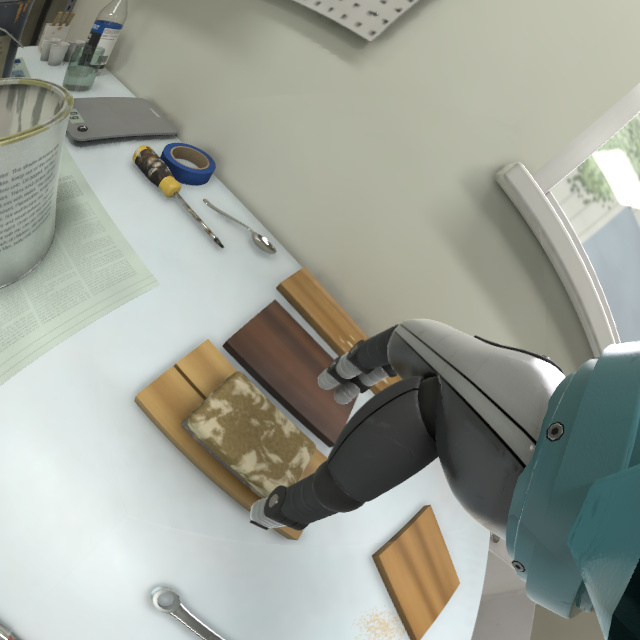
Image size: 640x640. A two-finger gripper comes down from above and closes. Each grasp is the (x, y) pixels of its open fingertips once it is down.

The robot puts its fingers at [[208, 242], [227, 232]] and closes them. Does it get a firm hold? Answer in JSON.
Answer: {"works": false, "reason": "off_balance"}

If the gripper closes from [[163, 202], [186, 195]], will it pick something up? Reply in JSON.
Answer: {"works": true}

